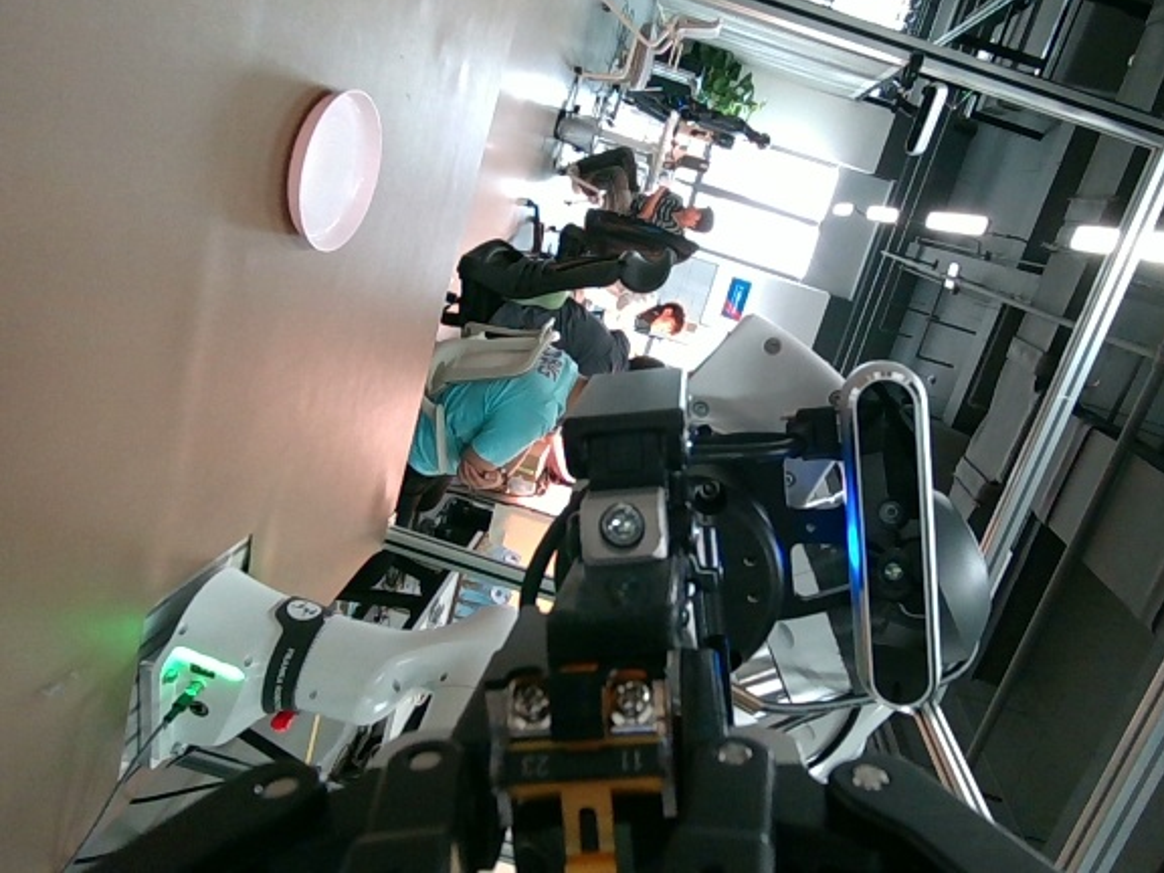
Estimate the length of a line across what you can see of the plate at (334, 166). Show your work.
Real size ≈ 18.0 cm
Opposite edges: (318, 250), (349, 91)
Apparent size = √((349 − 318)² + (250 − 91)²) = 162 px
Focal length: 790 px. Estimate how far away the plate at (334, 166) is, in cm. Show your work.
Depth = focal length × real size ÷ apparent size = 790 × 18.0 ÷ 162 = 87.8 cm
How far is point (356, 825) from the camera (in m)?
0.107
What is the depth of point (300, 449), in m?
1.052
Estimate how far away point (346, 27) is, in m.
0.833
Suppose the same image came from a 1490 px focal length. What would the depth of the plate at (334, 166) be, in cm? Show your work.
Depth = focal length × real size ÷ apparent size = 1490 × 18.0 ÷ 162 = 165.6 cm
